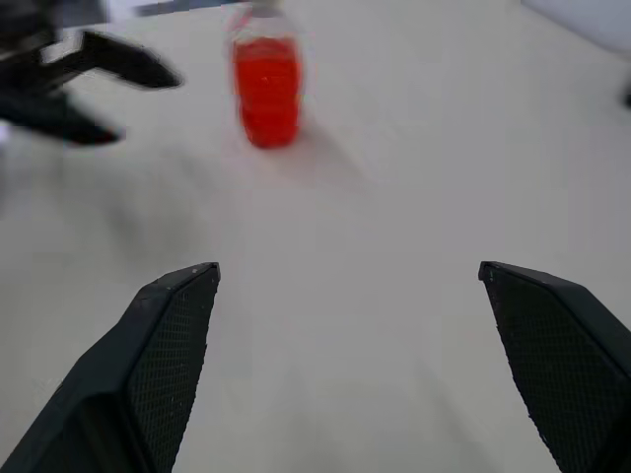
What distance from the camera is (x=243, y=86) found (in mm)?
351

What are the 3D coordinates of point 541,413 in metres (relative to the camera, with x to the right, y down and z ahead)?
(0.046, 0.035, 0.076)

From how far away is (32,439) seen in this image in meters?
0.052

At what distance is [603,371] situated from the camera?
0.199ft

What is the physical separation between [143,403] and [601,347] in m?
0.074

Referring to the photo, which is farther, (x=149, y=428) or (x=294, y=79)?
(x=294, y=79)

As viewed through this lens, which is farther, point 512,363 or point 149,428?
point 512,363

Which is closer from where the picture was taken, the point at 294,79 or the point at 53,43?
the point at 53,43

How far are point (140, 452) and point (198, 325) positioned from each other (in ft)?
0.099

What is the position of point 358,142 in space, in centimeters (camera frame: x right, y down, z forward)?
(5.1, -9.9, 41.0)

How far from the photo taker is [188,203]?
1.144ft

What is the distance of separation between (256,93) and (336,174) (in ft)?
0.347

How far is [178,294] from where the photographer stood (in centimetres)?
7.6

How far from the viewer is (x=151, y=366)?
0.209ft

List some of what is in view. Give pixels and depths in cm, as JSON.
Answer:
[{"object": "bottle", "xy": [266, 89], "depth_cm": 35.1}]

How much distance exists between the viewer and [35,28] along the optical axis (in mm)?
222

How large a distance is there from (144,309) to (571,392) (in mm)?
77

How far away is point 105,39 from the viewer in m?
0.278
